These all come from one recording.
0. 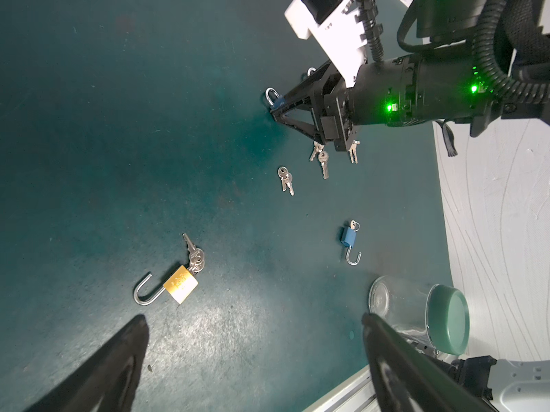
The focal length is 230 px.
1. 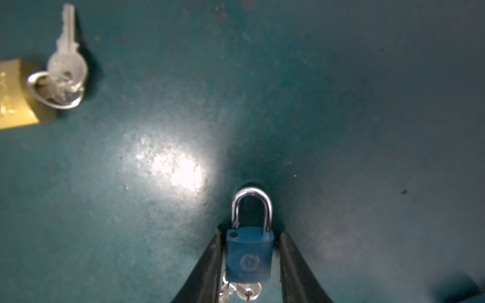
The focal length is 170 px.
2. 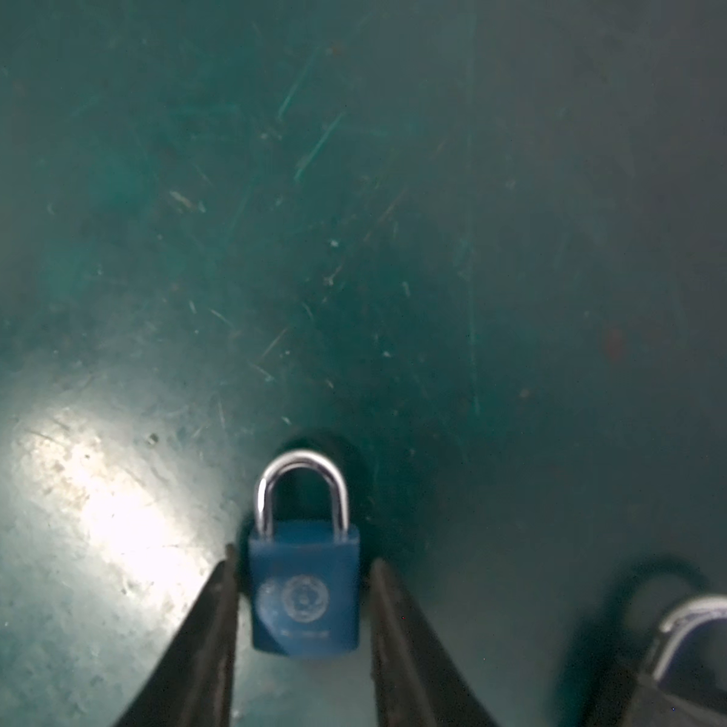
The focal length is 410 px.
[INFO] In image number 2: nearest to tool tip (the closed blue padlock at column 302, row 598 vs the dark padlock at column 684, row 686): The closed blue padlock
